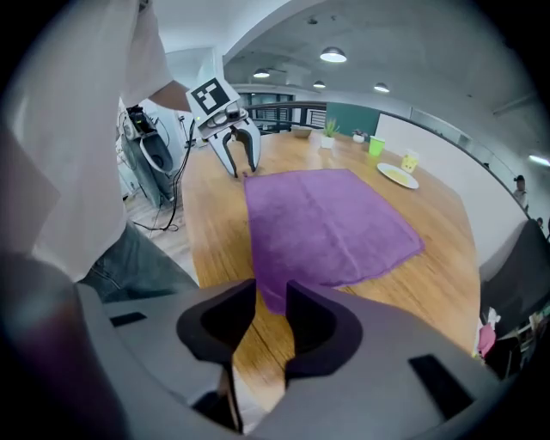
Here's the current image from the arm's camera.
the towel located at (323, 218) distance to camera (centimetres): 20.3
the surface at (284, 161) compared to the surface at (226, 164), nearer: surface at (226, 164)
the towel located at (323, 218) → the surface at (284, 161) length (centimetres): 25.0
